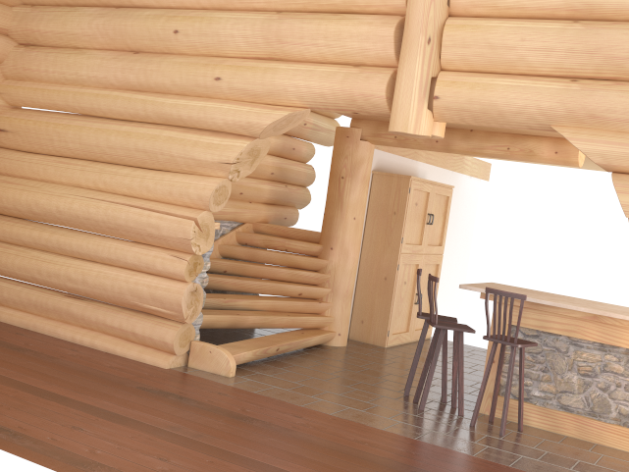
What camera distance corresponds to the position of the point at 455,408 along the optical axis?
902cm

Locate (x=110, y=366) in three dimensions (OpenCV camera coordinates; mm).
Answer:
(-1990, 1272, 8466)

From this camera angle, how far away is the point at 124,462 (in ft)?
19.0

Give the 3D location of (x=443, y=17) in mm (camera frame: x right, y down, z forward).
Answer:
(1121, -1911, 7578)

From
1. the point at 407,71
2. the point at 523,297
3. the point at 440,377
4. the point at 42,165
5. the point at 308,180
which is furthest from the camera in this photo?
the point at 308,180

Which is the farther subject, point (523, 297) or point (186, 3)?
point (186, 3)

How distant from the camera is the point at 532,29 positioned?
23.6ft

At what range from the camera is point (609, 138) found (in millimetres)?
6922

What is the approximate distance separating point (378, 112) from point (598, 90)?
1.92 meters

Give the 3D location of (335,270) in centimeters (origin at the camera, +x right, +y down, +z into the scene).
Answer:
(27, 45, 1162)

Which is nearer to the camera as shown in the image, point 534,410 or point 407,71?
point 407,71

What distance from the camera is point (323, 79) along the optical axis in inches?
317

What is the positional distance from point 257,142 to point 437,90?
6.59ft

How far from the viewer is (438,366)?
11339mm

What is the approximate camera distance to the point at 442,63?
7.62 meters

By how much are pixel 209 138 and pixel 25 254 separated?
2.71m

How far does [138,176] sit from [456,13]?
146 inches

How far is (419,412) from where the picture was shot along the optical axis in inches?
339

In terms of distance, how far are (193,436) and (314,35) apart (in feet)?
12.5

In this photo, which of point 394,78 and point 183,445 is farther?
point 394,78

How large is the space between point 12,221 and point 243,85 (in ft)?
11.2

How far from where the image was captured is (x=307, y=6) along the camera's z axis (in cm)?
830

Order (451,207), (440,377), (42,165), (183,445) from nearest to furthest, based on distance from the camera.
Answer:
(183,445) → (42,165) → (440,377) → (451,207)
